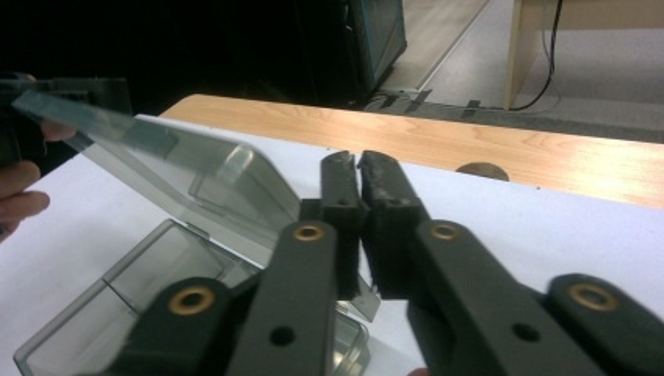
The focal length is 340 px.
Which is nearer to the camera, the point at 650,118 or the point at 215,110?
the point at 215,110

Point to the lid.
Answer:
(180, 160)

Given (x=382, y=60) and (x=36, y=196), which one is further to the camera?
(x=382, y=60)

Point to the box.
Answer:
(149,274)

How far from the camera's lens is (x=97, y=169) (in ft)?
1.53

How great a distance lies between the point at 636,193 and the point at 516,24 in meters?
1.24

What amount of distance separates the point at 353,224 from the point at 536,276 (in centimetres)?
19.0

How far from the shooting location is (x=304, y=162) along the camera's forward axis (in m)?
0.36

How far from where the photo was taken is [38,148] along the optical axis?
23.4 cm

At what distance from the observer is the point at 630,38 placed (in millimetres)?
1621

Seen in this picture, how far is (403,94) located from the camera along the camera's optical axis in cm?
178.5

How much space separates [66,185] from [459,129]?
511mm

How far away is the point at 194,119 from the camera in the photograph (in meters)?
0.56

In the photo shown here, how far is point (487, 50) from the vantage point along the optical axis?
1901 mm

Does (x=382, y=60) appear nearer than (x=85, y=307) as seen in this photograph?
No

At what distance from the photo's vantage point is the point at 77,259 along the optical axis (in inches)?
13.35

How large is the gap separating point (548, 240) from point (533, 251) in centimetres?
1.5

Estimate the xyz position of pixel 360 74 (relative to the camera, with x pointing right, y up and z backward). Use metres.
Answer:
(0.136, 0.522, -1.568)

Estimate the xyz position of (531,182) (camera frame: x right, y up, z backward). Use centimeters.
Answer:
(17.7, 0.5, -29.9)
